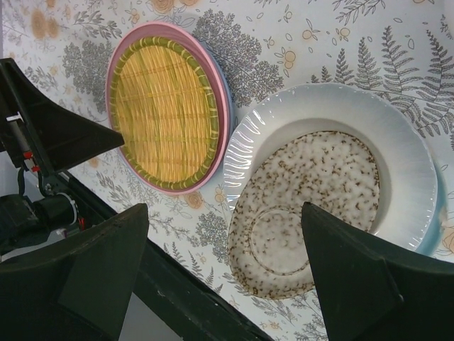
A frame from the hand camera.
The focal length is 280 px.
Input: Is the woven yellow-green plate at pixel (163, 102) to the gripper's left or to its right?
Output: left
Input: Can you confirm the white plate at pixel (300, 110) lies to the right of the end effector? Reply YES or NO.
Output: YES
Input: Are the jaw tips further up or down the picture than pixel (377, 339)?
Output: up
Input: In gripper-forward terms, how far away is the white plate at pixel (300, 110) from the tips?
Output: 11 cm
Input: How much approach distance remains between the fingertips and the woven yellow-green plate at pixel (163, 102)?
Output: 20 cm
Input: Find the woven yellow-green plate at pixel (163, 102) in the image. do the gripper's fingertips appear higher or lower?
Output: lower
